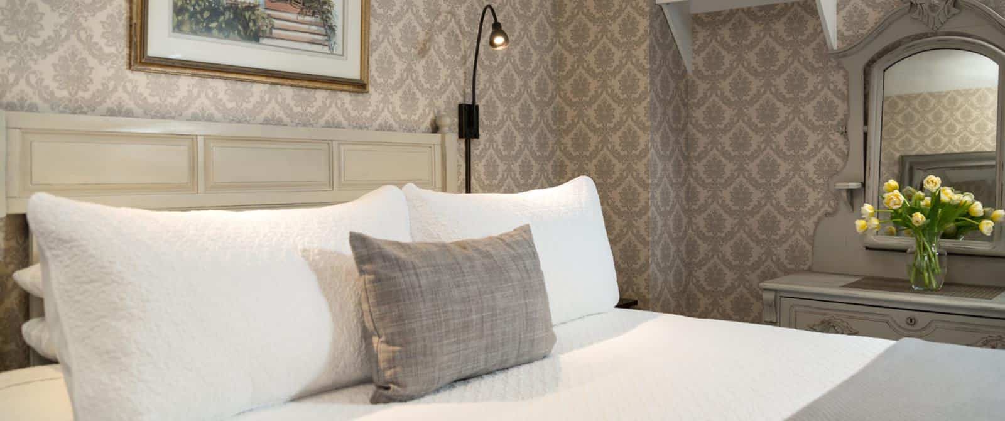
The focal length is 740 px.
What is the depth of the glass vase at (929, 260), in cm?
248.6
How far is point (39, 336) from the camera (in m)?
1.60
